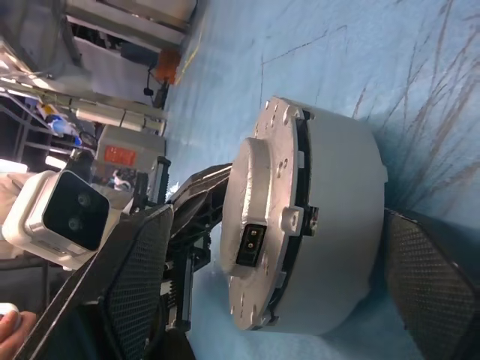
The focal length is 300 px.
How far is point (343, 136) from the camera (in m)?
0.095
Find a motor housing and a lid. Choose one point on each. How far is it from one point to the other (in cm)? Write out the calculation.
Motor housing: at (337, 225), depth ~ 8.5 cm
Lid: at (259, 225), depth ~ 9.4 cm
Gap across the image ~ 2.2 cm
Depth gap = 9.4 - 8.5 = 0.9 cm
Straight-line distance = sqrt(gap across the image**2 + depth gap**2) = sqrt(2.2**2 + 0.9**2) = 2.4 cm
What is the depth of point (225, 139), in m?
0.304
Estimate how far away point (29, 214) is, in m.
0.153
